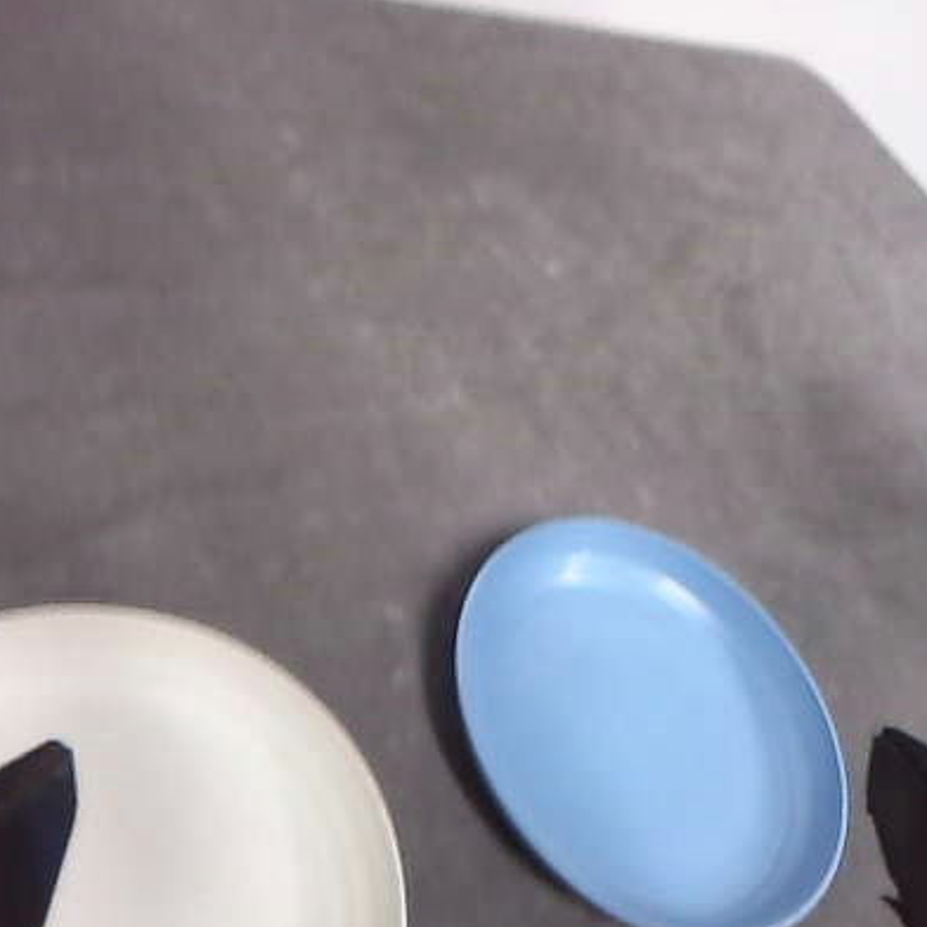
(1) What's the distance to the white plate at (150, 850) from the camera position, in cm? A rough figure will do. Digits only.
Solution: 37
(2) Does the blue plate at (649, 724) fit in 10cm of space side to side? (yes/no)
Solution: no
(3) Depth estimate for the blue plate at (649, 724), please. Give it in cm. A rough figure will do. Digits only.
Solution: 50
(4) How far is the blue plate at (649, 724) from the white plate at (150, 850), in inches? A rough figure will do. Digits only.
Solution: 9
